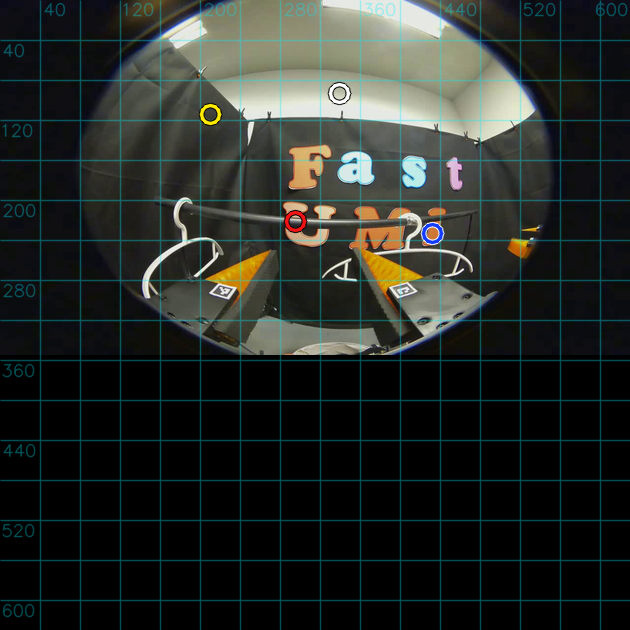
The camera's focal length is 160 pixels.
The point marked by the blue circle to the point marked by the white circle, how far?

It comes to 171.7 cm.

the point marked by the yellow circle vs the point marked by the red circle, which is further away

That would be the point marked by the yellow circle.

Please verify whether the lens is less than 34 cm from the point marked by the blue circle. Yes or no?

no

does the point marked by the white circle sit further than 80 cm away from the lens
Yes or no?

yes

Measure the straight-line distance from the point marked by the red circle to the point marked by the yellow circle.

Estimated: 88.4 cm.

